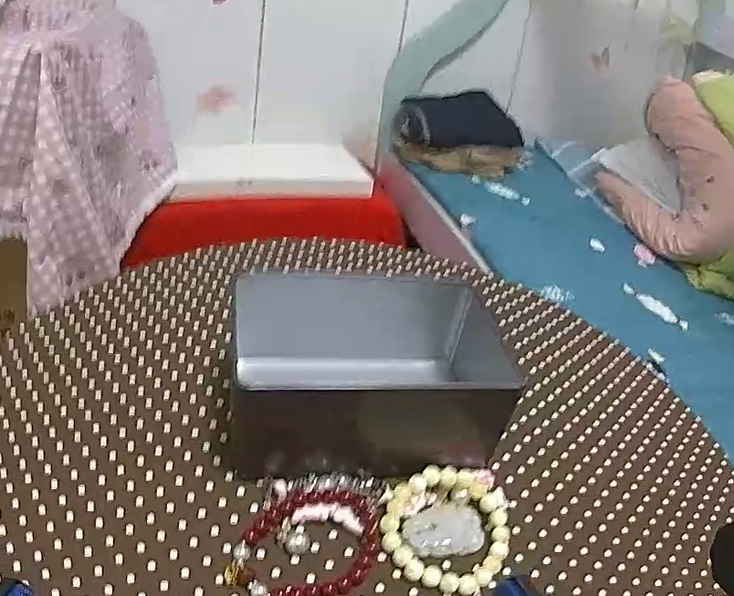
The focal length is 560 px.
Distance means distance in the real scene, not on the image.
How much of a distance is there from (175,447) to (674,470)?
32.8cm

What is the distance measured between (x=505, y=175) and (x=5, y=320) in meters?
1.343

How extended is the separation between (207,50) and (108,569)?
1532 mm

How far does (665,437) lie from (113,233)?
997 millimetres

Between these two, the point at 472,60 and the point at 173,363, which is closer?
the point at 173,363

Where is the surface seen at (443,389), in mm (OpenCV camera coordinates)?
(36, 42, 262)

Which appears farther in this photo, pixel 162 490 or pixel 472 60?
pixel 472 60

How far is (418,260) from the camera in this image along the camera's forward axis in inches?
19.66

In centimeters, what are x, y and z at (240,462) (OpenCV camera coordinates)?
(-6.3, 8.2, 26.9)

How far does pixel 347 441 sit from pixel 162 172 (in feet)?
4.023

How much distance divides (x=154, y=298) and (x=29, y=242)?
53.5 centimetres

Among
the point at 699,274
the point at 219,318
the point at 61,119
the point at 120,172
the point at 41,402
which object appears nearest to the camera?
the point at 41,402

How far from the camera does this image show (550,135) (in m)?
1.875

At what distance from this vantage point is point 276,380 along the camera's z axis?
0.337 metres

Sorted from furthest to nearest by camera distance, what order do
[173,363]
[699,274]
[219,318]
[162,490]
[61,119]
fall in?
[699,274], [61,119], [219,318], [173,363], [162,490]

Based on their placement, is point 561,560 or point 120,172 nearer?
point 561,560

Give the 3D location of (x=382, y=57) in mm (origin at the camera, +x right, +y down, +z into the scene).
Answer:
(69, -734, 1613)

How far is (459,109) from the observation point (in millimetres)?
1547

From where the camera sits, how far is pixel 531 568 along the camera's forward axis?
26.1 cm

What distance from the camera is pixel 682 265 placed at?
1.368 meters

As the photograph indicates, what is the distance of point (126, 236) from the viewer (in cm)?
113.6

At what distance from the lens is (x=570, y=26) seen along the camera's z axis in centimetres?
165.7

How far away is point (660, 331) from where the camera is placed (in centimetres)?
107.9
